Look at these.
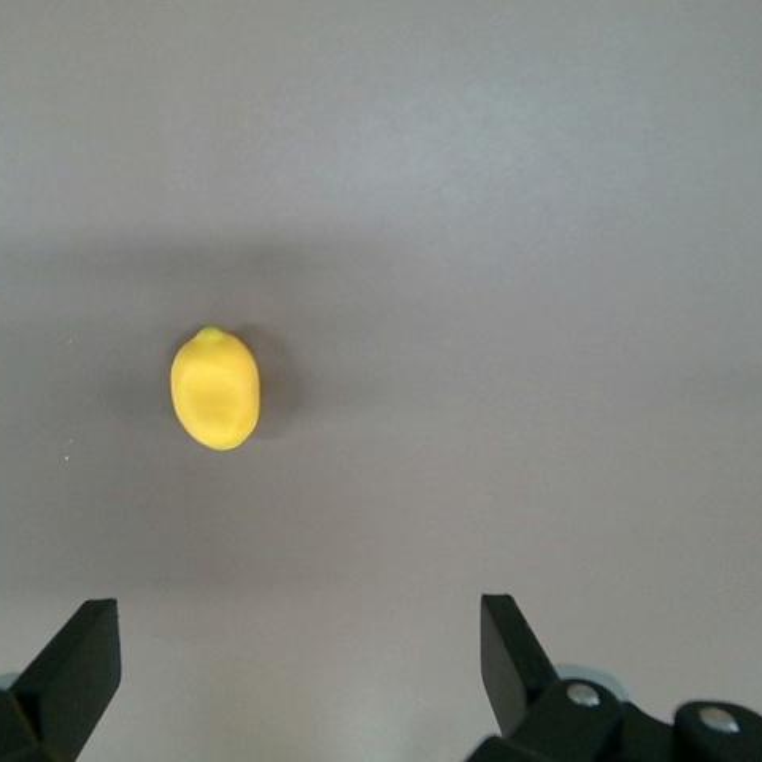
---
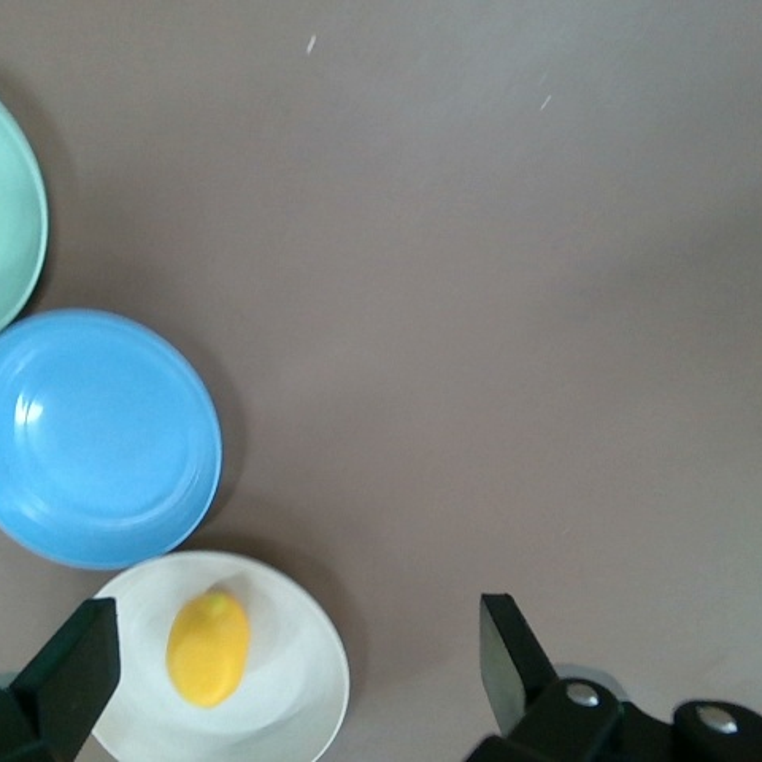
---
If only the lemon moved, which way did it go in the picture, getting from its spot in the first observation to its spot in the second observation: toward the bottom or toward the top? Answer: toward the bottom
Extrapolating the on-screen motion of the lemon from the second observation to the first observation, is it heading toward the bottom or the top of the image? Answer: the top
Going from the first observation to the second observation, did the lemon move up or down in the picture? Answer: down
